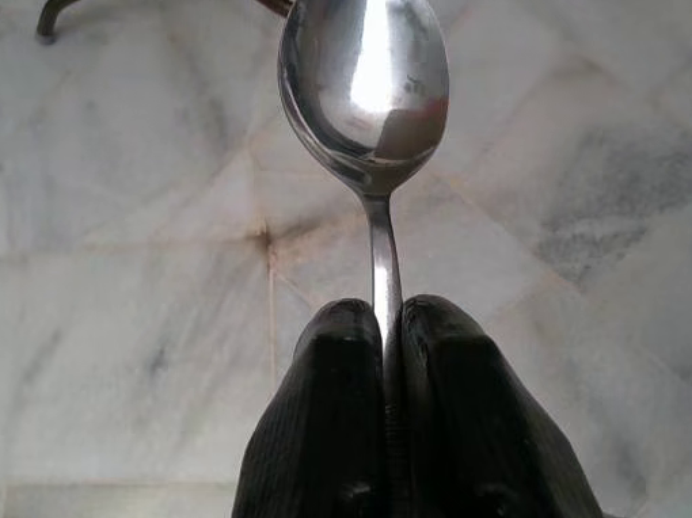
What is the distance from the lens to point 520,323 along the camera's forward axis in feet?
2.241

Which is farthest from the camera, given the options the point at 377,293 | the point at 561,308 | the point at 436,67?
the point at 561,308

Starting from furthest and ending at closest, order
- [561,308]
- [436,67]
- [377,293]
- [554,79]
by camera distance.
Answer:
[554,79], [561,308], [436,67], [377,293]

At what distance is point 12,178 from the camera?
2.859 ft

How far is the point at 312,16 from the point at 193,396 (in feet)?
2.235

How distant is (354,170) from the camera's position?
0.123 meters

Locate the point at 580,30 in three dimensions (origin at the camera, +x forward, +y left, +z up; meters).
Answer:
(0.830, -0.349, 0.341)

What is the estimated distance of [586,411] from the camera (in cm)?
64.6

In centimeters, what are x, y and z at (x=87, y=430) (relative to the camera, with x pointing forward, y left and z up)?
(74.7, 35.5, -23.6)

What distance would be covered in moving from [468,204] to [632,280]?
0.223 m

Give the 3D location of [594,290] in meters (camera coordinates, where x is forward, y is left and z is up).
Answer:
(0.680, -0.307, -0.039)

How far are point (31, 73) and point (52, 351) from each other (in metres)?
0.462

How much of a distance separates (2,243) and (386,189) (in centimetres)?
90.6

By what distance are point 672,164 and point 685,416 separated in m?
0.329

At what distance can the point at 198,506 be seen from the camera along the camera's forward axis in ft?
2.276

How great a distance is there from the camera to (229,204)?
0.798 meters

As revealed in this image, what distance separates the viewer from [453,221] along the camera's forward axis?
2.402 ft

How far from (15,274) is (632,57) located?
97.7cm

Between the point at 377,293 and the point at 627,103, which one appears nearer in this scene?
the point at 377,293

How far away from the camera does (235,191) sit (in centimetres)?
80.2

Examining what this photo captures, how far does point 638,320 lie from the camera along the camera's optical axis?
2.177 feet

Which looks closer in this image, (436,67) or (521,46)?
(436,67)

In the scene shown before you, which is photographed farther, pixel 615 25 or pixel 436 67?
pixel 615 25
